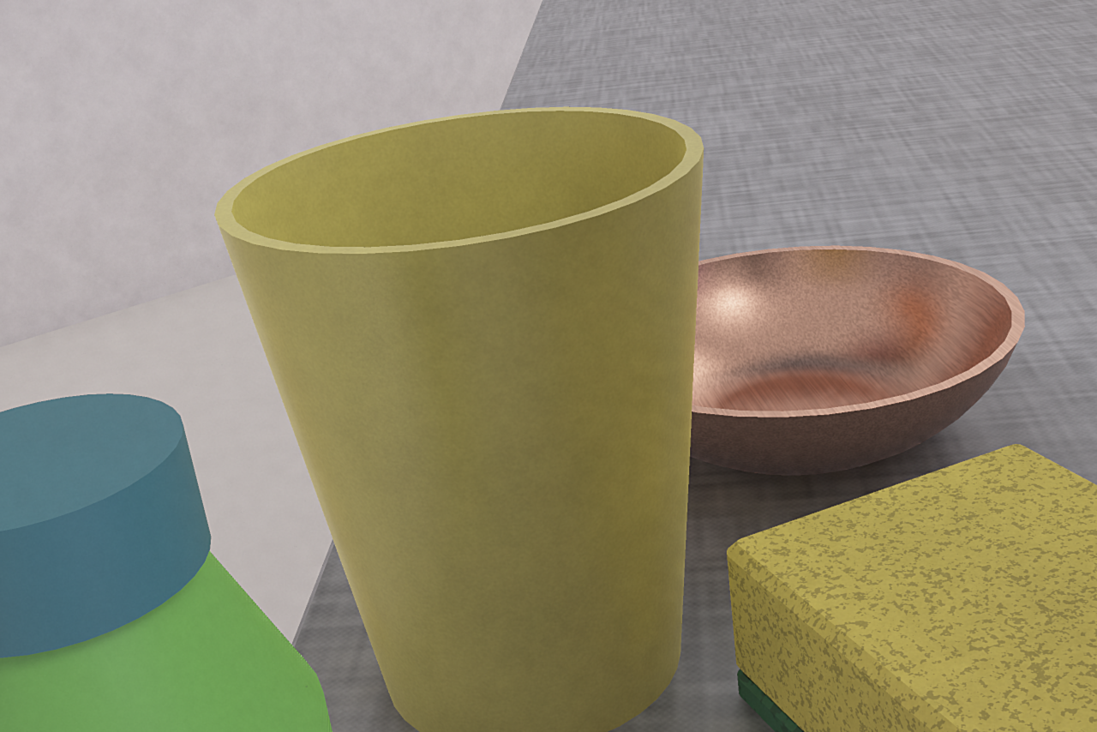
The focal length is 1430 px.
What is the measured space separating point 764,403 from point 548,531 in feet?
0.506

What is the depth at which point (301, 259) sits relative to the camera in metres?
0.225

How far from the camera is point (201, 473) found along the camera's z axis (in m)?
2.381

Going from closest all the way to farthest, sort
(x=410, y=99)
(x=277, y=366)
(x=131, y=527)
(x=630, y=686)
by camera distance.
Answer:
(x=131, y=527)
(x=277, y=366)
(x=630, y=686)
(x=410, y=99)

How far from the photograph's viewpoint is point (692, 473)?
364 millimetres

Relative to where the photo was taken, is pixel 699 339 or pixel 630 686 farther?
pixel 699 339

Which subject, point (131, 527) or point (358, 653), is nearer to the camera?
point (131, 527)

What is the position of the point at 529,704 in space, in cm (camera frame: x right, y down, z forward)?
(-0.4, 6.3, 26.4)

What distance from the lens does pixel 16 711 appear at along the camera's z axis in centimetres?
13.4

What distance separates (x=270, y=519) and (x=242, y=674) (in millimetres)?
2104

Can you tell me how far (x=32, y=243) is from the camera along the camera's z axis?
3061 mm

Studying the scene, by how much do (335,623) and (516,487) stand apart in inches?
3.86

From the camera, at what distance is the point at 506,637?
25.6 centimetres

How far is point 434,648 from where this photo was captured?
0.261 m

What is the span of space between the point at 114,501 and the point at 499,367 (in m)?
0.103

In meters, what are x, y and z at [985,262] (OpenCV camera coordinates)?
(0.145, -0.034, 0.473)

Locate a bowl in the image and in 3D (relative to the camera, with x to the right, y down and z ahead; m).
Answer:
(840, 354), at (0.083, -0.003, 0.404)

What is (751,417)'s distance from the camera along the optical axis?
0.319m
